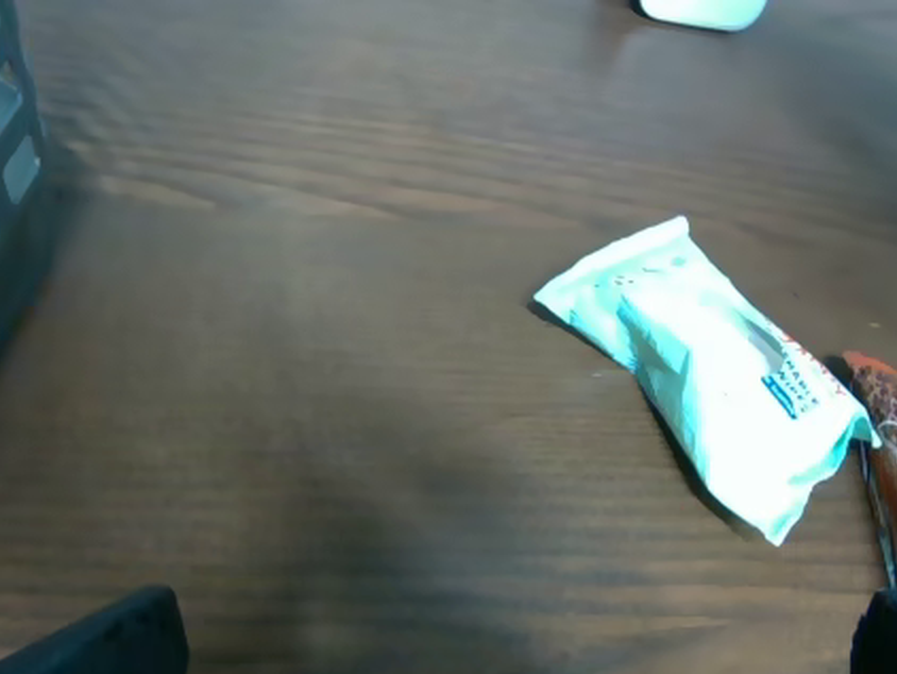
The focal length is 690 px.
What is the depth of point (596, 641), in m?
0.206
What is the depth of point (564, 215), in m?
0.317
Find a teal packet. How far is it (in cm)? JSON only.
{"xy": [762, 413], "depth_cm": 22.9}
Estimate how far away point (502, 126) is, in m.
0.347
